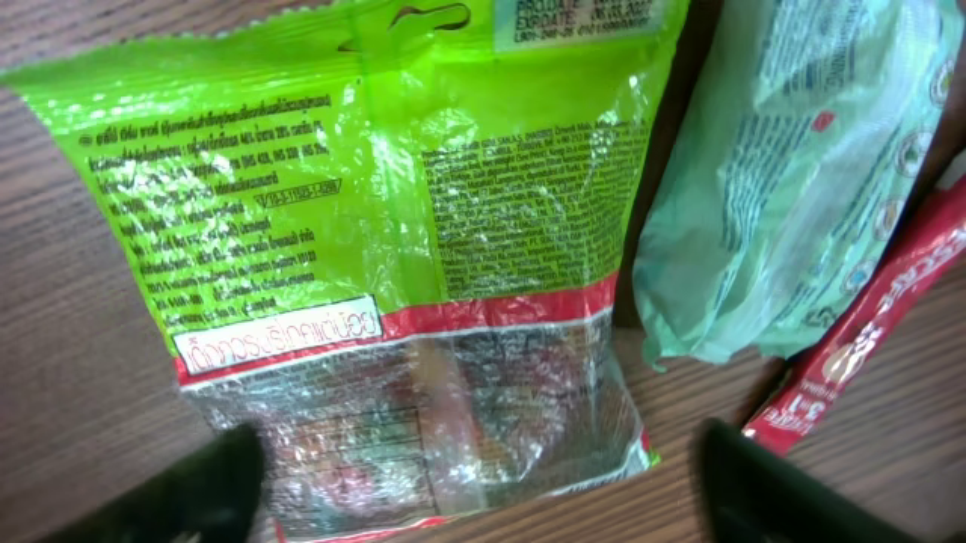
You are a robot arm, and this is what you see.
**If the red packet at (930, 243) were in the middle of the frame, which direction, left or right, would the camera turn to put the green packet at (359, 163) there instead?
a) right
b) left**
b) left

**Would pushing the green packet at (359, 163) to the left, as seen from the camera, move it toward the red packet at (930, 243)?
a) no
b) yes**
a) no

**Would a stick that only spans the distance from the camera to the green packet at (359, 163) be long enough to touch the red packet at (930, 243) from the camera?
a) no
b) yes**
a) no

